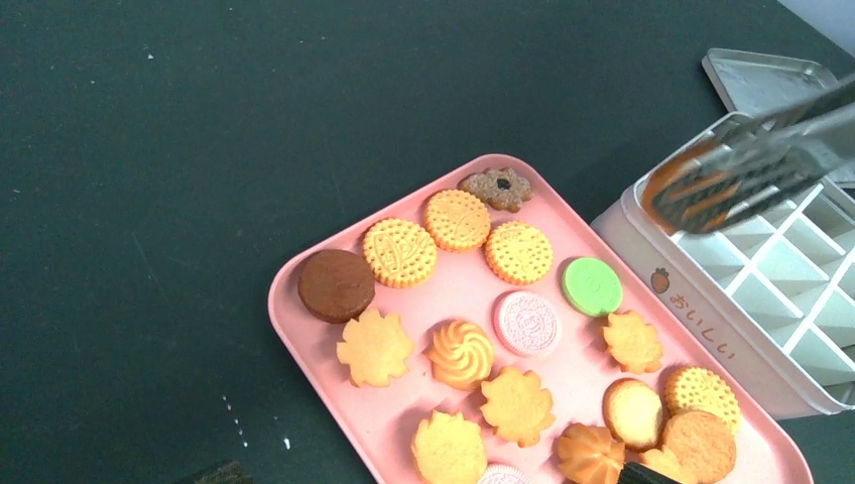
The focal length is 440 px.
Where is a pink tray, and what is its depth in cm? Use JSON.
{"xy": [378, 413], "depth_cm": 24.0}
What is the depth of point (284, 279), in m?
0.256
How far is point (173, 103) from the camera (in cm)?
31.1
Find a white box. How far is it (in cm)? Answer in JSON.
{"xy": [752, 281], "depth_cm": 28.9}
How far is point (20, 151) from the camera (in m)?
0.269
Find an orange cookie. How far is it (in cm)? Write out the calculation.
Pixel: (399, 247)
Edge pixels: (384, 219), (416, 283)
Size in the image = sqrt((416 - 384)^2 + (283 - 219)^2) = 72 px
Physical size: about 4.8 cm
Distance from the camera = focal length * physical size / size in the image = 440 * 4.8 / 72 = 29.3 cm
